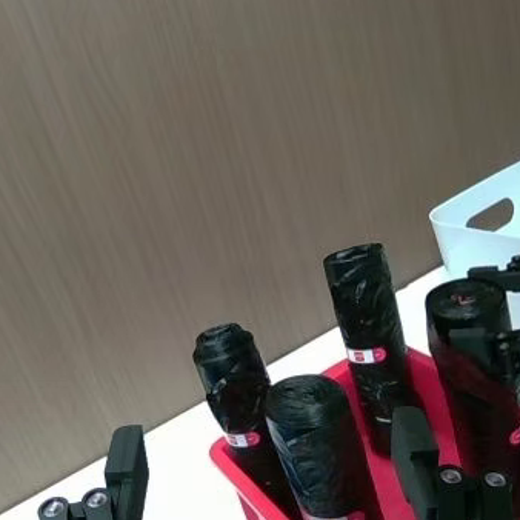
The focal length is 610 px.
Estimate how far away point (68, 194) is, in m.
0.529
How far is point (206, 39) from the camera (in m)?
0.559
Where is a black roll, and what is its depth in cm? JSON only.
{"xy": [308, 408], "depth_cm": 29.6}
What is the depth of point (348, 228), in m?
0.671
